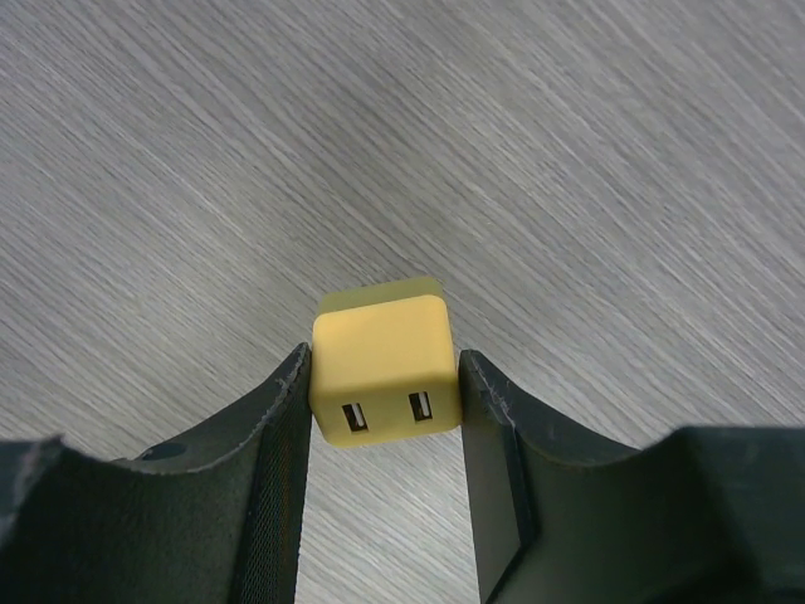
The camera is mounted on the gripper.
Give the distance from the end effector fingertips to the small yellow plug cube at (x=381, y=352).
1.7 cm
